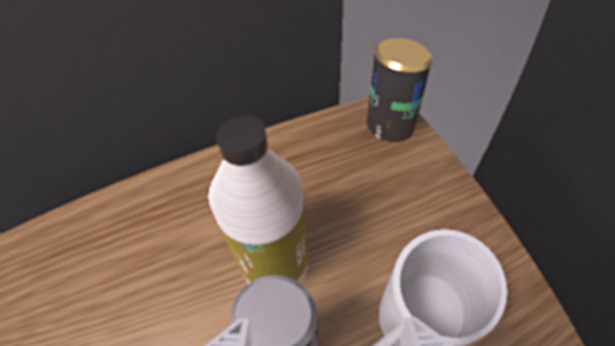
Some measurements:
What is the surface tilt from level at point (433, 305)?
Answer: 0 degrees.
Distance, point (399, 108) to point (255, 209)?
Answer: 9.7 inches.
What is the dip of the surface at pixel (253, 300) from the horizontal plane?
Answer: 0 degrees.
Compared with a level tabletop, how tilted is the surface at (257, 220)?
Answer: 61 degrees.
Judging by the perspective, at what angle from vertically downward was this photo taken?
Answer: 38 degrees.
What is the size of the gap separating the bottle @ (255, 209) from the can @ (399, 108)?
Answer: 6.9 inches.
